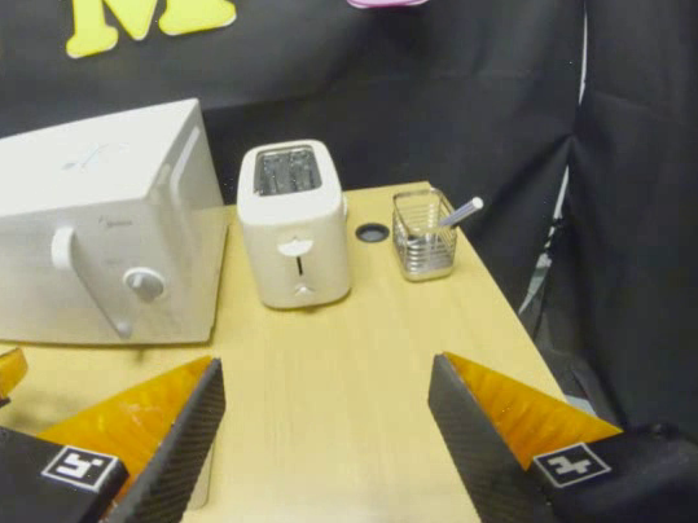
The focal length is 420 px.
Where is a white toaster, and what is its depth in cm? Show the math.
Location: (290, 198)
Edge pixels: (243, 233), (346, 215)
Apparent size = sqrt((346 - 243)^2 + (233 - 215)^2) = 105 px
Real size: about 12.1 cm
Depth = focal length * real size / apparent size = 420 * 12.1 / 105 = 48.4 cm
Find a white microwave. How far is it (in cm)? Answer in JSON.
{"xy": [61, 237], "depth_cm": 35.0}
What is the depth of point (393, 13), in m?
0.713
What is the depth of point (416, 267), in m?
0.541
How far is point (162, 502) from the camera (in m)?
0.067
